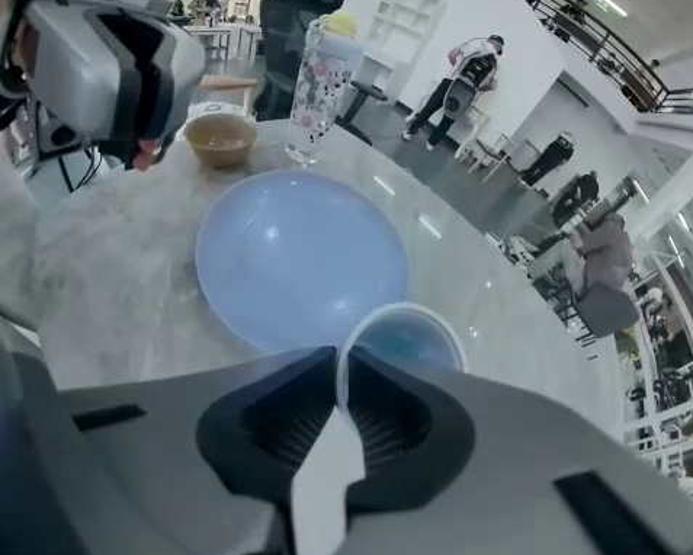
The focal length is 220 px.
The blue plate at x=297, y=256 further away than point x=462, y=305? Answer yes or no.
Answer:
no
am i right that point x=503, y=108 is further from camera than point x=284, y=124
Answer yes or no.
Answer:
yes
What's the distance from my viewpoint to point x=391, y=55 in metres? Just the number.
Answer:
2.274
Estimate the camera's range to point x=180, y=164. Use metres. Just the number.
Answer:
0.264
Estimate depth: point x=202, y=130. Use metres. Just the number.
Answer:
0.268
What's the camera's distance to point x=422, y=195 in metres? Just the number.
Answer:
0.436
